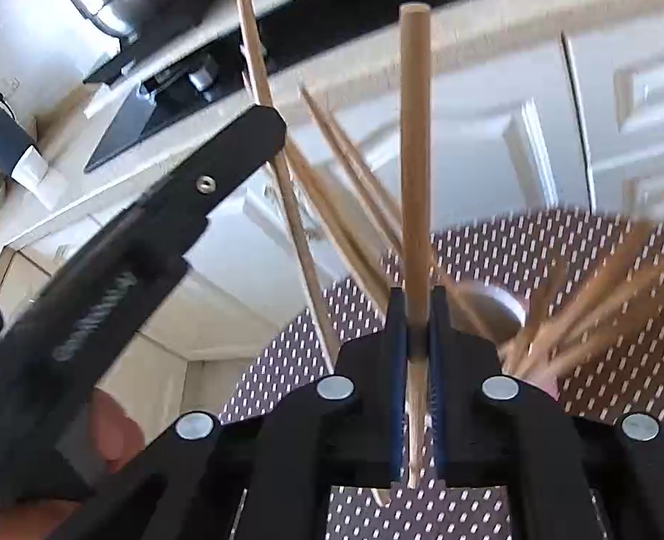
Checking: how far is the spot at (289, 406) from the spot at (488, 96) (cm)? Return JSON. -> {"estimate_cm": 45.9}
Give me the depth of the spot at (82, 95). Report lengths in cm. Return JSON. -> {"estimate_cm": 119.5}
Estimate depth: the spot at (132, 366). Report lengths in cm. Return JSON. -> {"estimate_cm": 121.7}
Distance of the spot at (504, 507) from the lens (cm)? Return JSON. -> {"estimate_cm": 25.8}
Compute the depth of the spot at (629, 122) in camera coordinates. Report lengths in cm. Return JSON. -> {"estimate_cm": 44.3}
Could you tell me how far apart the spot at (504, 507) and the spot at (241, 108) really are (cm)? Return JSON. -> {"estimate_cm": 50.3}
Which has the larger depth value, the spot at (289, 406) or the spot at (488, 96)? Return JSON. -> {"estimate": "spot at (488, 96)"}
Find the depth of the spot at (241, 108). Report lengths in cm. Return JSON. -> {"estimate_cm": 53.0}
